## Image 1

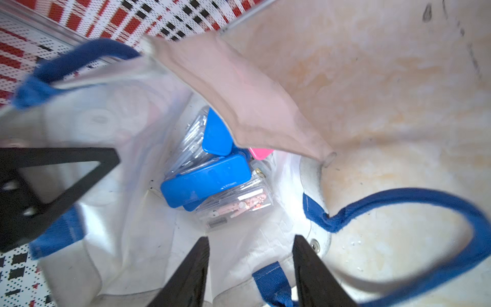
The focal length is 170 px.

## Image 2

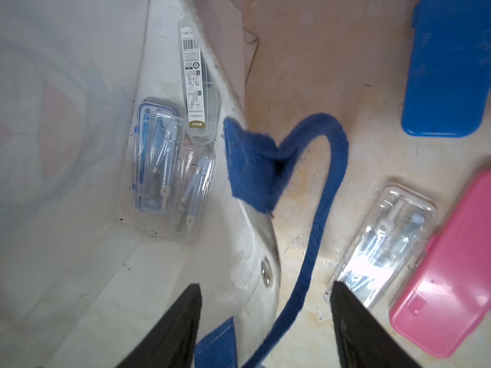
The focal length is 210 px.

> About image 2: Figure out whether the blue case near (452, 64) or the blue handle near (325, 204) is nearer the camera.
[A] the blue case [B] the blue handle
A
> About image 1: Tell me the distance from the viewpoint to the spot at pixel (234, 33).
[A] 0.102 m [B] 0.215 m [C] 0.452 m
C
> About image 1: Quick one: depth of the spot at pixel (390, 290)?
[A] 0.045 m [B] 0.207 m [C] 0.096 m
B
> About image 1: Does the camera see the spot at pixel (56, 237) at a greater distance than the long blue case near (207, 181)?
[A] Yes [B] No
B
